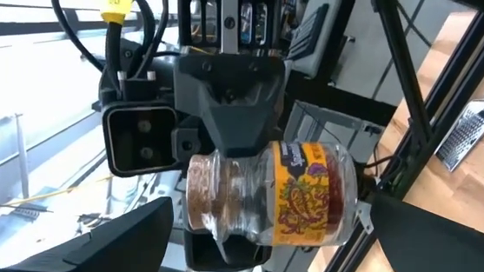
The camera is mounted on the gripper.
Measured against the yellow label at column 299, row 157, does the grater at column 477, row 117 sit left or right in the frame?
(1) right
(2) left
(1)

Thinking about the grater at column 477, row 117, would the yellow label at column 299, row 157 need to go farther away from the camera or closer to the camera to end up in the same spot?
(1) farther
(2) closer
(1)

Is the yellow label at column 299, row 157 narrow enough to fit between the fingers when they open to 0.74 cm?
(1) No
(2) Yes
(1)

